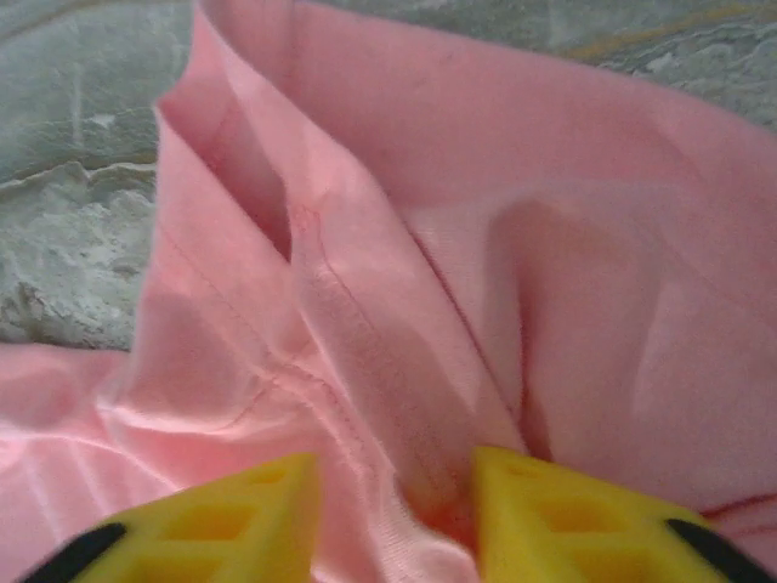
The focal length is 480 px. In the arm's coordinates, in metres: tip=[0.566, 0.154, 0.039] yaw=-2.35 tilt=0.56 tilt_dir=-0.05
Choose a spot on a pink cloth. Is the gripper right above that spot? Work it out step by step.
Pink cloth: pixel (435, 243)
Spot straight below the gripper: (395, 471)
Offset right in the image ≈ 0.008 m
Offset up in the image ≈ 0.044 m
Image right, in the arm's axes = (cos(yaw), sin(yaw)) = (cos(-2.35), sin(-2.35)) = (-0.703, -0.711)
Image up, in the arm's axes = (-sin(yaw), cos(yaw)) = (0.711, -0.703)
Move = offset right × image right + offset up × image up = 0.008 × (-0.703, -0.711) + 0.044 × (0.711, -0.703) = (0.026, -0.037) m
New position = tip + move = (0.566, 0.154) + (0.026, -0.037) = (0.592, 0.117) m
Length of the move = √(0.026² + (-0.037)²) = 0.045 m
Lined up (within 0.02 m)? 0.045 ≥ 0.02, so no
